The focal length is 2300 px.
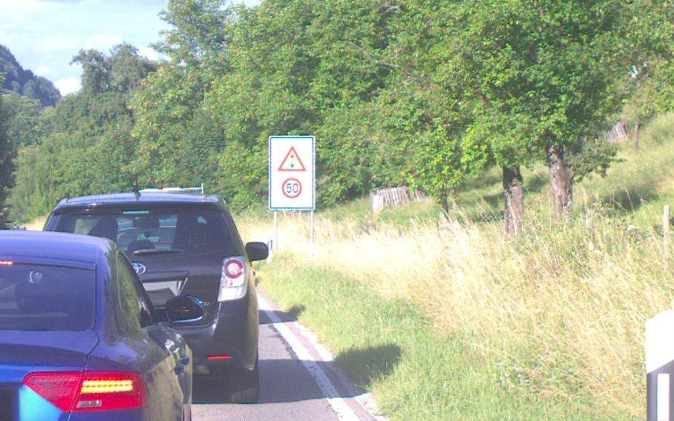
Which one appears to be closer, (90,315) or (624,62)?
(90,315)

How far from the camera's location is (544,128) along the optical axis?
35.6m

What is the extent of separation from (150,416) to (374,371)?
39.0 feet

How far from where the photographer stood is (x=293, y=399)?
59.1 ft

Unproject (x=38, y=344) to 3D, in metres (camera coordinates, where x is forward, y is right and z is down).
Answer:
(8.16, -1.07, 0.48)

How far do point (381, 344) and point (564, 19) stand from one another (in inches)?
510

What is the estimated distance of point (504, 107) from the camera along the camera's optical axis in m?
35.9

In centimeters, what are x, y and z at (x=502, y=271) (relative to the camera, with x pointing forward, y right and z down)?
(2497, 180, 66)

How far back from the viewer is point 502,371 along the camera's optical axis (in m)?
16.7

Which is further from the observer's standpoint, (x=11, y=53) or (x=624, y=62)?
(x=11, y=53)

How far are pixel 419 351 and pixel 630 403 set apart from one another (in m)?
6.89

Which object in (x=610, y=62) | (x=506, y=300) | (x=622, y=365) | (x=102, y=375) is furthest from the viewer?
(x=610, y=62)

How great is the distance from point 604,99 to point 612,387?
22884 mm

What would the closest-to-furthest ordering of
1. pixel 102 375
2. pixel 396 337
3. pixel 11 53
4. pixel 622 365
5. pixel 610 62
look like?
pixel 102 375 < pixel 622 365 < pixel 396 337 < pixel 610 62 < pixel 11 53

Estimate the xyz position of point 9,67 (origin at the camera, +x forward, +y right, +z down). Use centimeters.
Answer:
(7318, -1049, -456)

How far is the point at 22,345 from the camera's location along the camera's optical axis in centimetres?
816

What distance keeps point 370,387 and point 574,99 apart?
16767 mm

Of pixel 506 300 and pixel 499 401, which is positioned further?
pixel 506 300

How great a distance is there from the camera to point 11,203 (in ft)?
232

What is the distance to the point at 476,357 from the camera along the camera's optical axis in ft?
62.7

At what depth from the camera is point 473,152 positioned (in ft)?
133

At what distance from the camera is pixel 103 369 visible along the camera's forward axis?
26.9 ft

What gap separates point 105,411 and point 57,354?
0.27 m
